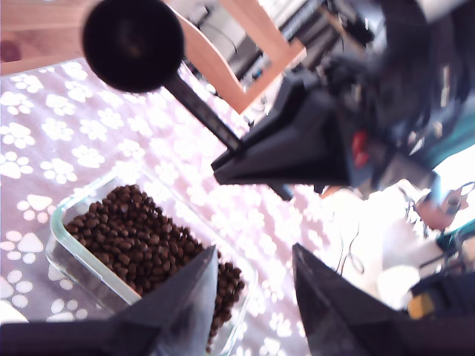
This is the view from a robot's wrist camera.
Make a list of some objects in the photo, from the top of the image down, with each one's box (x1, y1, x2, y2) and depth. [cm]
1. wooden chair: [1, 0, 306, 113], 46.1 cm
2. clear glass container: [46, 164, 258, 356], 27.1 cm
3. brown coffee bean: [85, 219, 99, 228], 29.7 cm
4. brown coffee bean: [119, 242, 132, 251], 30.0 cm
5. brown coffee bean: [184, 242, 195, 254], 34.6 cm
6. brown coffee bean: [132, 251, 144, 262], 30.4 cm
7. brown coffee bean: [117, 254, 131, 266], 29.2 cm
8. brown coffee bean: [128, 263, 137, 275], 29.6 cm

